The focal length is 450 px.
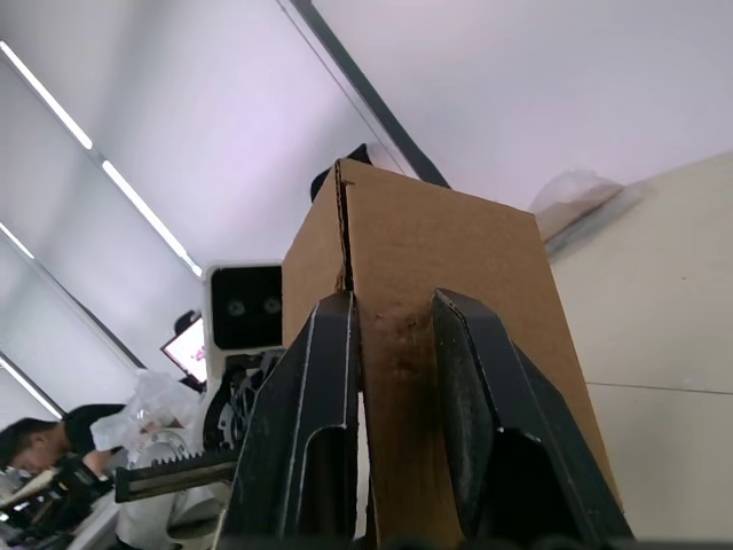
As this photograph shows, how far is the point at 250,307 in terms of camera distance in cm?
22.2

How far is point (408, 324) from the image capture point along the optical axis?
101 millimetres

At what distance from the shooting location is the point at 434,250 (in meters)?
0.117

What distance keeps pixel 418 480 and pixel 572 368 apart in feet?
0.211

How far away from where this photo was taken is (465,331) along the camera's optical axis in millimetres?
75

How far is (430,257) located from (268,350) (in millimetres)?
134

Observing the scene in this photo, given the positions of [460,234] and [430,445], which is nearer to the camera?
[430,445]

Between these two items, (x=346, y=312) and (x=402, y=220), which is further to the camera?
(x=402, y=220)

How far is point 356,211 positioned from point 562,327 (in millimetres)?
71

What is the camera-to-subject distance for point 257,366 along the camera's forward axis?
0.212 meters

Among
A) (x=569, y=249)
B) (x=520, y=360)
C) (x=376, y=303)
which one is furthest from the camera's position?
(x=569, y=249)

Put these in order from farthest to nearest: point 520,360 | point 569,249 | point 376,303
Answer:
1. point 569,249
2. point 376,303
3. point 520,360

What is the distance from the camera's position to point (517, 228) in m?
0.143

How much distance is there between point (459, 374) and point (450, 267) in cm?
4.6

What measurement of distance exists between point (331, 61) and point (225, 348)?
1130mm

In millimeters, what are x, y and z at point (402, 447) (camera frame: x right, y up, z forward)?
(7, -33, 86)

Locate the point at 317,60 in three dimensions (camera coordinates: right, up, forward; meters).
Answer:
(-0.126, 0.575, 1.192)

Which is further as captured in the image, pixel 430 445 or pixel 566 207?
pixel 566 207

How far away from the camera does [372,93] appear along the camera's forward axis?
3.832 feet

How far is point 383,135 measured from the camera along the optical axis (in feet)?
4.003

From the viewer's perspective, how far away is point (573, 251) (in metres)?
0.594

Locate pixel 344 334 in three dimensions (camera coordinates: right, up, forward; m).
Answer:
(-0.004, -0.010, 0.076)
